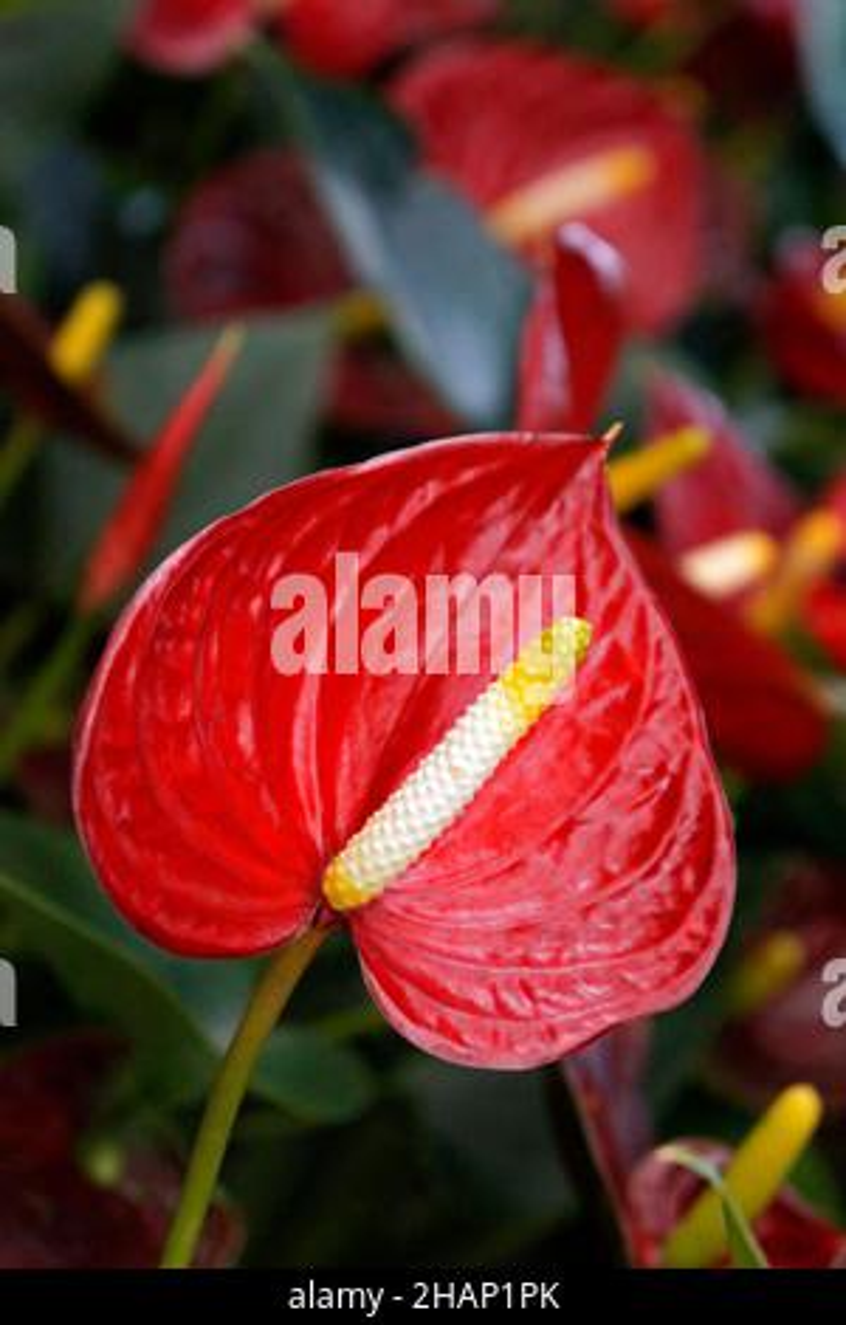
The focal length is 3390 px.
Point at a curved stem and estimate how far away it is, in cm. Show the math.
Location: (232, 1095)
Edge pixels: (164, 1267), (308, 931)
Size in pixels = sqrt((308 - 164)**2 + (1267 - 931)**2) = 366 px
Actual size ~ 5.3 cm
Distance = focal length * actual size / size in pixels = 3390 * 5.3 / 366 = 49.1 cm
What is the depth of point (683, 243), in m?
0.910
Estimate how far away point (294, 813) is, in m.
0.495
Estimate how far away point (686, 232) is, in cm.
91.1
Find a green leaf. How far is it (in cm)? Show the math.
Location: (413, 243)
Edge pixels: (269, 52), (509, 418)
Size in pixels = sqrt((509 - 269)**2 + (418 - 52)**2) = 438 px
Actual size ~ 10.0 cm
Distance = focal length * actual size / size in pixels = 3390 * 10.0 / 438 = 77.4 cm
